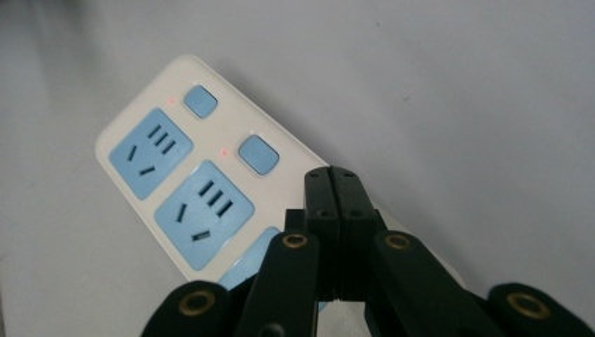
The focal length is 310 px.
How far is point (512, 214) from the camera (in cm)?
12.3
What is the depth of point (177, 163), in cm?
13.5
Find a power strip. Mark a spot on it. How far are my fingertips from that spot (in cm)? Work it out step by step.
Where the fingertips would meet: at (321, 186), depth ≈ 11.2 cm
Power strip: at (204, 162), depth ≈ 13.2 cm
Ahead = object depth - fingertip depth = 13.2 - 11.2 = 2.0 cm
Right of the fingertips ≈ -4.9 cm
Down from the fingertips ≈ -0.9 cm
Distance = √(ahead² + right² + down²) = √(2.0² + (-4.9)² + (-0.9)²) = 5.4 cm
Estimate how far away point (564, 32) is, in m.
0.140
